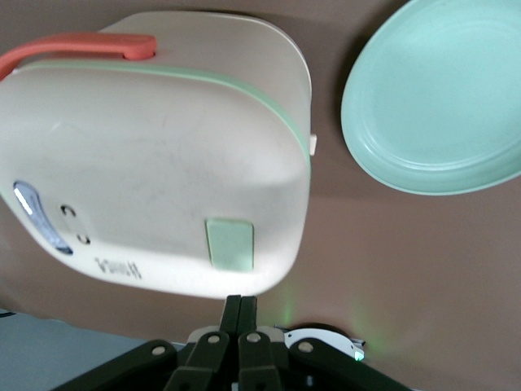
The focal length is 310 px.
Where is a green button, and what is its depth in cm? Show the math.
Pixel: (229, 243)
Opposite edges: (207, 245), (253, 245)
Span in pixels = 253 - 207 = 46 px
Real span ~ 2.6 cm
Distance from the camera = focal length * real span / span in pixels = 310 * 2.6 / 46 = 17.5 cm
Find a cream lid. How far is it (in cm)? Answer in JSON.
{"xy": [155, 155], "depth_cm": 14.2}
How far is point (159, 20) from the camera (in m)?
0.221
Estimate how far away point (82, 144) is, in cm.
14.4
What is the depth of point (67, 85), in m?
0.142
